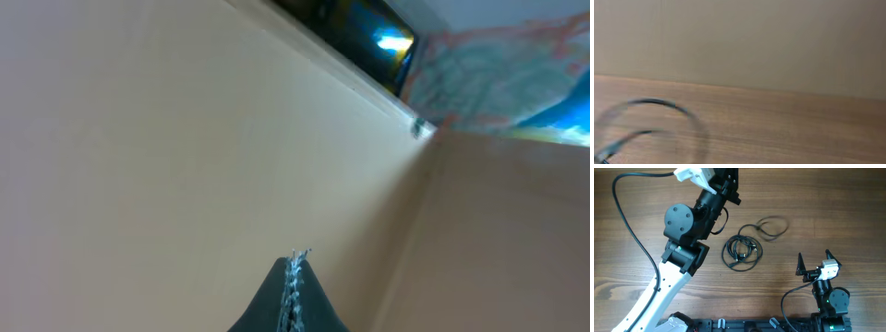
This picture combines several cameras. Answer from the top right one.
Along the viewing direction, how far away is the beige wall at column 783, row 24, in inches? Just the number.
22.8

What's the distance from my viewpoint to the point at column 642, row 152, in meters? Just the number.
0.370

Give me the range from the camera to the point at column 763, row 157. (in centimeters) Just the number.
38.9

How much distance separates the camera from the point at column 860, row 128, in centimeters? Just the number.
50.2

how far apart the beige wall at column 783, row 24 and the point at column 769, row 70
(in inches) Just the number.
4.6

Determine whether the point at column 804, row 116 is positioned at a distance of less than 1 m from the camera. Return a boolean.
True

